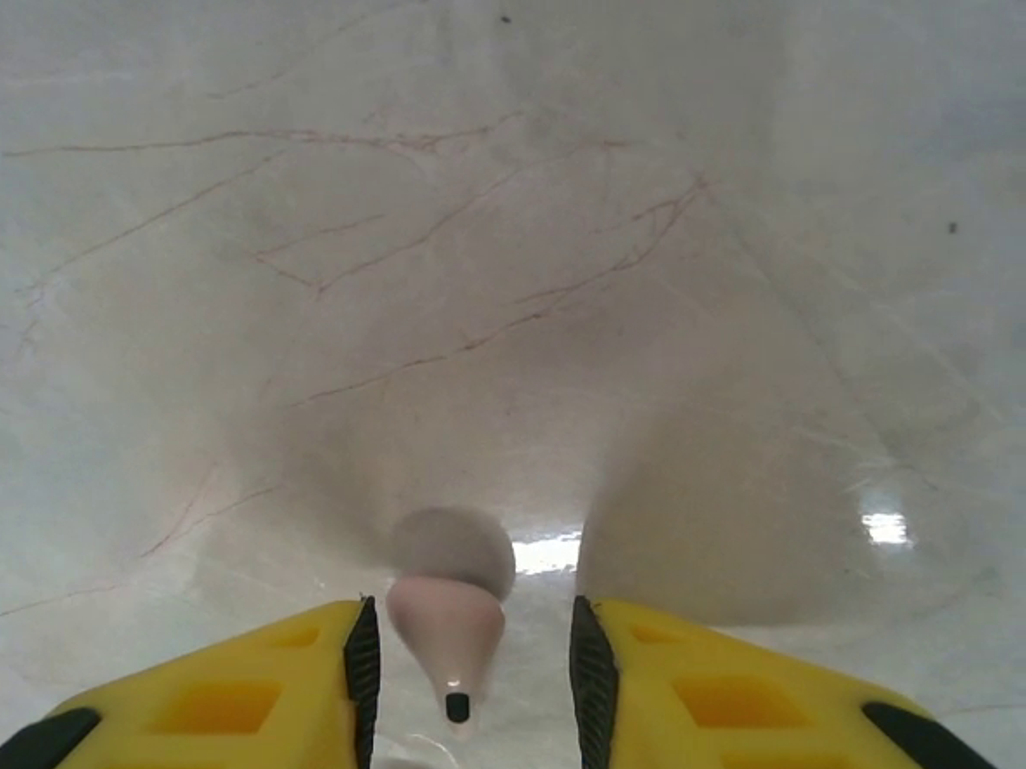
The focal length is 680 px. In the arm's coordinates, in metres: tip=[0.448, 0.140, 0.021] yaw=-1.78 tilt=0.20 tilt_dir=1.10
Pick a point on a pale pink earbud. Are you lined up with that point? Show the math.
Pale pink earbud: pixel (447, 625)
Going straight down, the gripper lands at: (475, 626)
Error right in the image ≈ -0.004 m
Error up in the image ≈ -0.001 m
Image right, in the arm's axes = (cos(yaw), sin(yaw)) = (cos(-1.78), sin(-1.78)) = (-0.208, -0.978)
Image up, in the arm's axes = (-sin(yaw), cos(yaw)) = (0.978, -0.208)
Move = error right × image right + error up × image up = -0.004 × (-0.208, -0.978) + (-0.001) × (0.978, -0.208) = (0.000, 0.004) m
Target = tip + move = (0.448, 0.140) + (0.000, 0.004) = (0.448, 0.144) m
Distance to move = √(0.000² + 0.004²) = 0.004 m
Lined up (within 0.02 m)? 0.004 < 0.02, so yes
